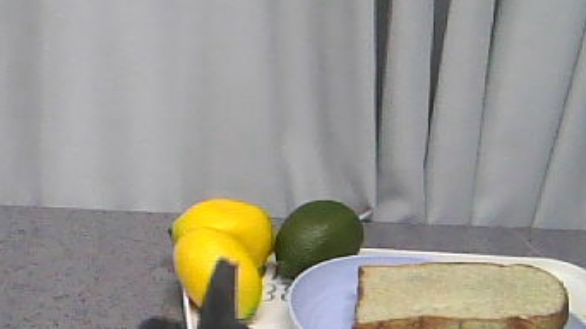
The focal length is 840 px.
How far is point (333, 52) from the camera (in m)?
0.80
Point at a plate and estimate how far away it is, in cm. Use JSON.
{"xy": [322, 295], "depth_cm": 67.1}
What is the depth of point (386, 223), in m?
0.88
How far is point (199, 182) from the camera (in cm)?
84.4
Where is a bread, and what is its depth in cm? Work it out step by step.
Position in the image: (425, 304)
Edges: (356, 305), (567, 302)
Size in pixels = √((567 - 356)² + (305 - 302)²) = 211 px
Real size ≈ 13.9 cm
Depth = focal length · real size / size in pixels = 840 · 13.9 / 211 = 55.3 cm
